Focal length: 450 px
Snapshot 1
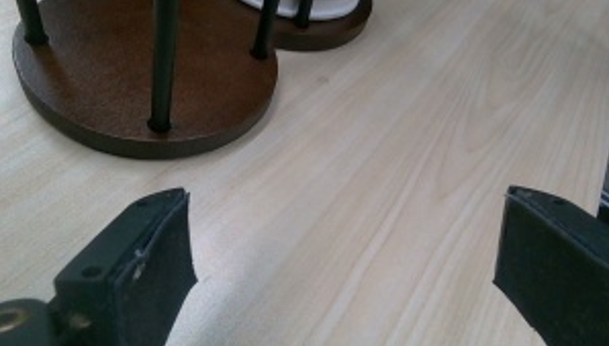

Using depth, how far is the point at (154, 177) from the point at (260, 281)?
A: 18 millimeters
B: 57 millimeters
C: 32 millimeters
B
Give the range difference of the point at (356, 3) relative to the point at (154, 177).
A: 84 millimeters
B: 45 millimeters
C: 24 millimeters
A
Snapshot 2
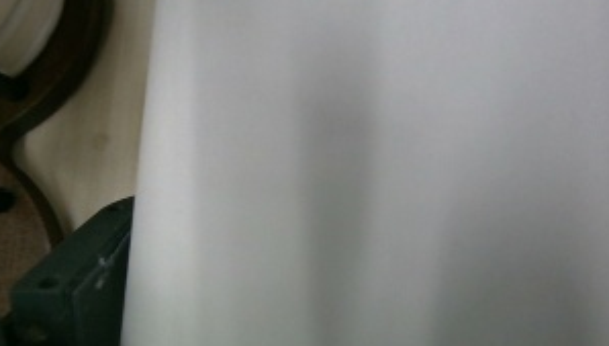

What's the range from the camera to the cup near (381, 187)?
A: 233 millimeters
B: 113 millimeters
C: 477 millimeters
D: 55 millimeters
D
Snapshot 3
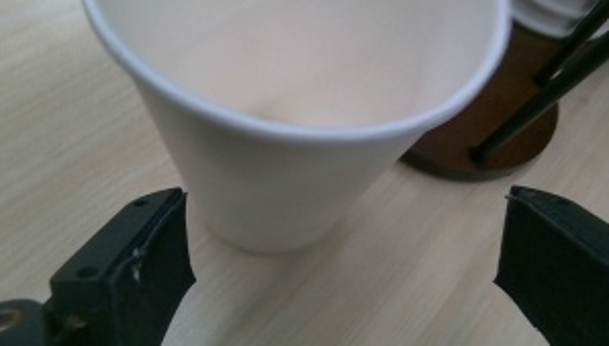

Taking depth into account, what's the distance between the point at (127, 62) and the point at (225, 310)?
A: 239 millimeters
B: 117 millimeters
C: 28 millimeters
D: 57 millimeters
B
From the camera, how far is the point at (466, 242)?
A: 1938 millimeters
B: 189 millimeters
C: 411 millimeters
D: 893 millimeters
B
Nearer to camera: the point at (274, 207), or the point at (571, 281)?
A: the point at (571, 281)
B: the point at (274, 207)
A
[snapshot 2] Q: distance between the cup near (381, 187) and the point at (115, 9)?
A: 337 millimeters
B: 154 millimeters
B
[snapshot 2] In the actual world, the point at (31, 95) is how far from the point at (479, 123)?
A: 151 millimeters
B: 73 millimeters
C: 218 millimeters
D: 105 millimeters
A
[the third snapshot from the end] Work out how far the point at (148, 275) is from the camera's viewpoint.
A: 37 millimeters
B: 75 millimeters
B
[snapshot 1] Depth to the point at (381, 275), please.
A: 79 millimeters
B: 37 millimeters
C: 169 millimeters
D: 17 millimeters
C
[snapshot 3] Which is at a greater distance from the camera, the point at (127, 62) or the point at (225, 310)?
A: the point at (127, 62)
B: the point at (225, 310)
B
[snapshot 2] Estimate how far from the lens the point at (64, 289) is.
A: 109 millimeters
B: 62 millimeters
B
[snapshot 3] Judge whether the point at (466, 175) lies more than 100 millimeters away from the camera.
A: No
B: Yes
B
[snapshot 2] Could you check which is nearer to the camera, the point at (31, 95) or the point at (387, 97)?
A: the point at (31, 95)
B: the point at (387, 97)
B
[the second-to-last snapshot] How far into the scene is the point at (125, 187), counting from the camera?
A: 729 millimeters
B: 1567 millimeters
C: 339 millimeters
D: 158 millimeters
D
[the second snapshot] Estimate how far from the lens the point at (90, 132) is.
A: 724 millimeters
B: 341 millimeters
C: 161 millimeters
C
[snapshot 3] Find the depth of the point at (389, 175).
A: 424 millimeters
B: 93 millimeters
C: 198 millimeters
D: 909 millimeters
C
